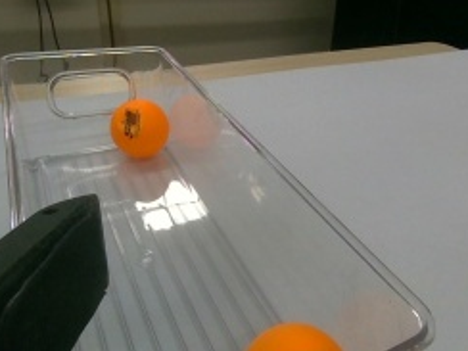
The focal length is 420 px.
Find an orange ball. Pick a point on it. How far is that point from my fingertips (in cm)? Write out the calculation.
Where the fingertips would meet: at (292, 211), depth ~ 11.4 cm
Orange ball: at (139, 121), depth ~ 27.9 cm
Ahead = object depth - fingertip depth = 27.9 - 11.4 = 16.5 cm
Right of the fingertips ~ -8.9 cm
Down from the fingertips ~ -4.9 cm
Distance = sqrt(ahead**2 + right**2 + down**2) = sqrt(16.5**2 + (-8.9)**2 + (-4.9)**2) = 19.4 cm
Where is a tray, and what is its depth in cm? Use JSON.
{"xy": [234, 259], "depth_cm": 22.9}
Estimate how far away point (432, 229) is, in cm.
26.7
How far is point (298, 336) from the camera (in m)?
0.144
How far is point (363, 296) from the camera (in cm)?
13.9
